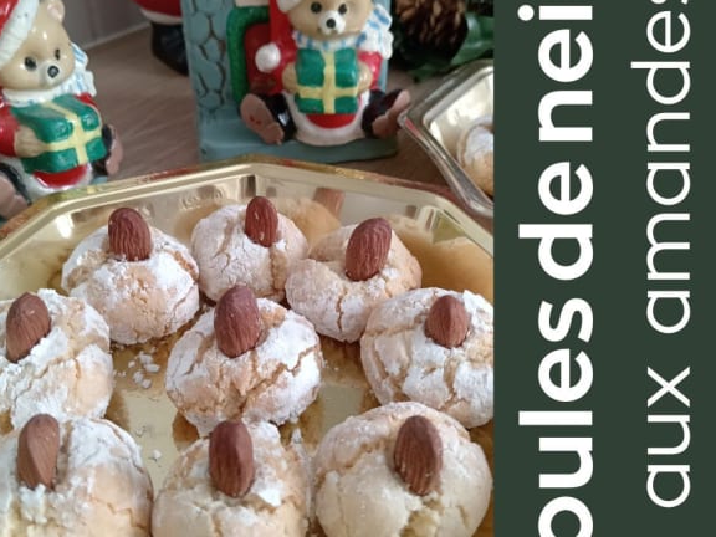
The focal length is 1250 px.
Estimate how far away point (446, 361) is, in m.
0.382
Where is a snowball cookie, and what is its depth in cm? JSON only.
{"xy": [37, 362], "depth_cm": 38.0}
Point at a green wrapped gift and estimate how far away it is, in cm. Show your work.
Location: (62, 133)
Opposite edges: (13, 114), (106, 148)
Apparent size = sqrt((106 - 13)^2 + (148 - 114)^2) = 99 px
Real size: about 3.7 cm
Distance from the camera = focal length * real size / apparent size = 1250 * 3.7 / 99 = 46.7 cm
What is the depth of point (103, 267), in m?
0.412
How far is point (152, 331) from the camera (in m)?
0.411
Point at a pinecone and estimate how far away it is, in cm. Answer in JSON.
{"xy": [431, 11], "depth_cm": 57.5}
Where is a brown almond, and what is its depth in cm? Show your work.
Location: (418, 454)
Opposite edges: (415, 415), (420, 494)
Apparent size = sqrt((420 - 415)^2 + (494 - 415)^2) = 79 px
Real size: about 2.2 cm
Distance from the camera = focal length * real size / apparent size = 1250 * 2.2 / 79 = 34.8 cm
